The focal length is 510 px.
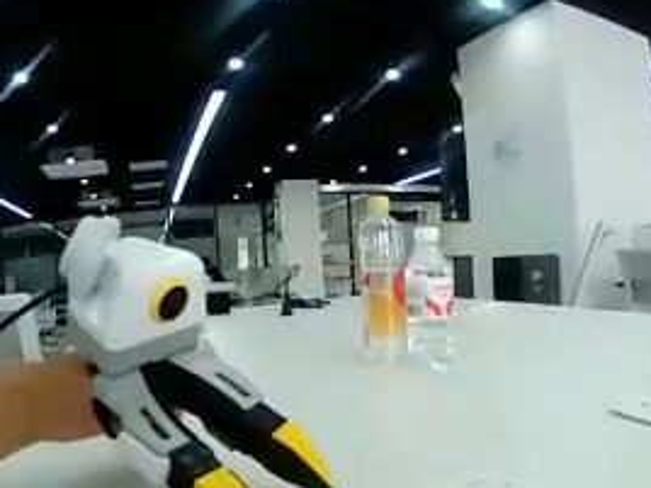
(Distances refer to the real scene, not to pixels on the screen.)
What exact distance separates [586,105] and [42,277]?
6.264 m

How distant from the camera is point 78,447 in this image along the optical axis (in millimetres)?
380

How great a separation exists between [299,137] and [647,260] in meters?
4.187

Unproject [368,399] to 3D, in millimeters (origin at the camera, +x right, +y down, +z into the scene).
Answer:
(41, 154, 491)

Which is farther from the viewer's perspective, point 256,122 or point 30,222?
point 30,222

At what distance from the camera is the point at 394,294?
2.165 feet

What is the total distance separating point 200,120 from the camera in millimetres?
5142

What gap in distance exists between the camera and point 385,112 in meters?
5.150

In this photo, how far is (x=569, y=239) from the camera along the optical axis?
9.073 feet

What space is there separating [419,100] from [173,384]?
16.165 ft

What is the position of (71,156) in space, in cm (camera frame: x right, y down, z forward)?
(-304.4, -114.4, 557.5)

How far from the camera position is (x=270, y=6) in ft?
11.186

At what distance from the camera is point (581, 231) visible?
2728 mm

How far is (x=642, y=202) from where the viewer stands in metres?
2.962

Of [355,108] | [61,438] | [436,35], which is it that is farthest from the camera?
[355,108]

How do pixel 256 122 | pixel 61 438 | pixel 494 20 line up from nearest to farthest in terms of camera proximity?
pixel 61 438 → pixel 494 20 → pixel 256 122

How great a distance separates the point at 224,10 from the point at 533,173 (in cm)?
242.8

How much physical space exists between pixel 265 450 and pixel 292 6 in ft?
12.061

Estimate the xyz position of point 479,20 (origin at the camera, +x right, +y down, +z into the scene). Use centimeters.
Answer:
(110.8, -176.6, 356.4)

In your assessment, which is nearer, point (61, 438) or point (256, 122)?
point (61, 438)

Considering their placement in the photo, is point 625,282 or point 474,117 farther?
point 474,117

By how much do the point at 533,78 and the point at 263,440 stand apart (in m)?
3.279

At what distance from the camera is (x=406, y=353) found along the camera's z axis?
2.133 feet
